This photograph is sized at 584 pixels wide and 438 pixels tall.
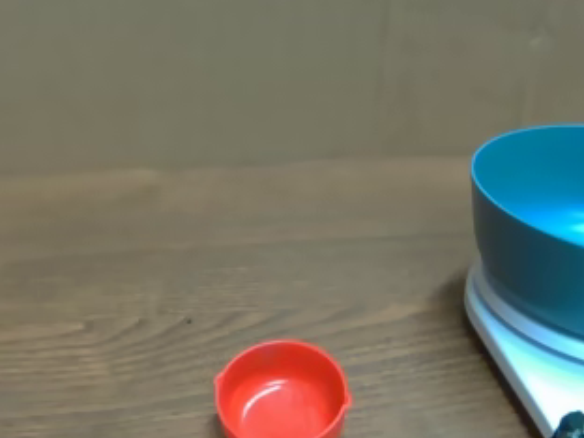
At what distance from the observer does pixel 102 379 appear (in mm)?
341

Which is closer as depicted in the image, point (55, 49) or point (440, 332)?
point (440, 332)

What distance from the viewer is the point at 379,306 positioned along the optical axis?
0.41m

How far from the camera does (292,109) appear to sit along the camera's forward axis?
23.65 inches

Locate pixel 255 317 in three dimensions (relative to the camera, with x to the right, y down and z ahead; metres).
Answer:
(-0.024, 0.064, 0.393)

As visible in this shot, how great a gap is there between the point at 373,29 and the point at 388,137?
10.9cm

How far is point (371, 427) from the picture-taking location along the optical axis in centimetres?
31.2

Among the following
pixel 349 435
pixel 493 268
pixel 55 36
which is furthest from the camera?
pixel 55 36

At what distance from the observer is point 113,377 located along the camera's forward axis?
342mm

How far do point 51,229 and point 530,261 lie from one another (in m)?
0.37

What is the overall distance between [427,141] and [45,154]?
38.3 centimetres

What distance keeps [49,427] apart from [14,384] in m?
0.04

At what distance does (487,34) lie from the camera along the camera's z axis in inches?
23.19

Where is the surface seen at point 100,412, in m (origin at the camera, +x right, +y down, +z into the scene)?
(-0.103, 0.104, 0.317)

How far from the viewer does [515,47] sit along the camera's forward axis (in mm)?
598

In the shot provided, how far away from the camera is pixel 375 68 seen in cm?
59.1

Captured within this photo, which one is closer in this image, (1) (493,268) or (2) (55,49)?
(1) (493,268)

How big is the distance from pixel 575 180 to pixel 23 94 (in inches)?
18.65

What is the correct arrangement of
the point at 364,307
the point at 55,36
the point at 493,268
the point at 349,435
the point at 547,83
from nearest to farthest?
the point at 349,435
the point at 493,268
the point at 364,307
the point at 55,36
the point at 547,83

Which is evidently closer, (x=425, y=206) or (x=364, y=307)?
(x=364, y=307)

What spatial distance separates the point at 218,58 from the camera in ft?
1.87

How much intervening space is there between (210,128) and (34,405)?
343 mm

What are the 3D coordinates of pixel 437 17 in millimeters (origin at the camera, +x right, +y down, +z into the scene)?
(133, -185, 576)
